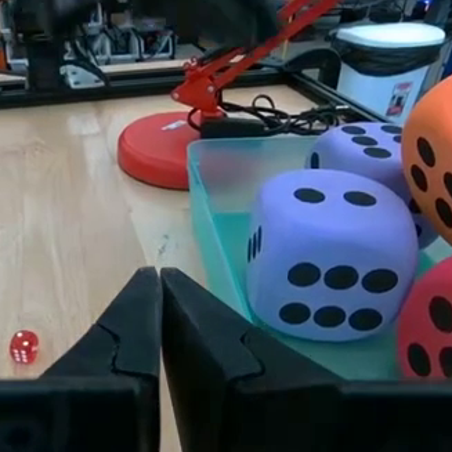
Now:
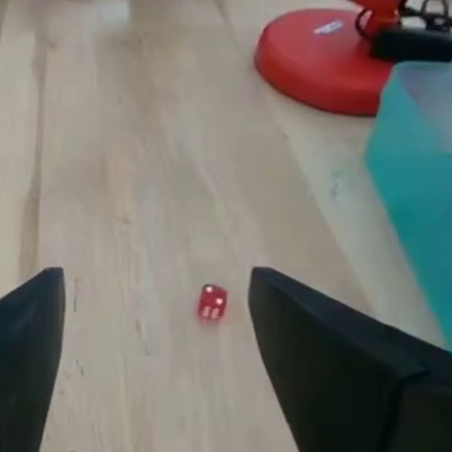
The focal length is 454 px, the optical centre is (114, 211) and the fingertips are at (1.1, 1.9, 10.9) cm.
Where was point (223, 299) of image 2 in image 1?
[30, 341]
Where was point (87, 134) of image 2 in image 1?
out of view
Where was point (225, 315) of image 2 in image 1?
[34, 355]
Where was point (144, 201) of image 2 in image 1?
out of view
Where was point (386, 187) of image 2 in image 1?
[200, 241]
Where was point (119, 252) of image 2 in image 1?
out of view
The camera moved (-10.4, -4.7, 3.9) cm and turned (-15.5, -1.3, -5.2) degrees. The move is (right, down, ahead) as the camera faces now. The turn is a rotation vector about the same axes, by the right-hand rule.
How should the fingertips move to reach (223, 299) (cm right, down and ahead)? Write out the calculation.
Same point in image 1: (30, 341)
Lens distortion: small
With the camera's turn undone = (30, 341) rotated by (15.5, 1.3, 5.2) degrees = (38, 207)
Parallax in x = 38 - 223 = -185 px
Pixels from centre = 38 - 114 = -76 px
Depth = (focal length * move right - pixels from centre * move ahead) / parallax = (454 * (-10.4) - (-76) * 3.9) / (-185) = (-4721.6 - (-296.4)) / (-185) = -4425.2 / (-185) = 23.9 cm
Right of the camera = (x - centre x) * depth / focal length = (223 - 114) * 23.9 / 454 = 5.7 cm
Down from the camera = (y - centre y) * depth / focal length = (299 - 211) * 23.9 / 454 = 4.6 cm
From the fingertips = (right, down, depth) - fingertips = (5.7, 4.6, 23.9) - (1.1, 1.9, 10.9) = (4.6, 2.7, 13.0) cm
Between the fingers? no
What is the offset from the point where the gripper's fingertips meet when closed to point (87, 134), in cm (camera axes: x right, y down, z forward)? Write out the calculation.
Same point in image 1: out of view, so can't triangulate
Depth: about 34.7 cm
Right of the camera = (x - centre x) * depth / focal length = (87 - 114) * 34.7 / 454 = -2.1 cm
Down from the camera = (y - centre y) * depth / focal length = (134 - 211) * 34.7 / 454 = -5.9 cm
From the fingertips = (right, down, depth) - fingertips = (-2.1, -5.9, 34.7) - (1.1, 1.9, 10.9) = (-3.2, -7.8, 23.8) cm
Between the fingers? no
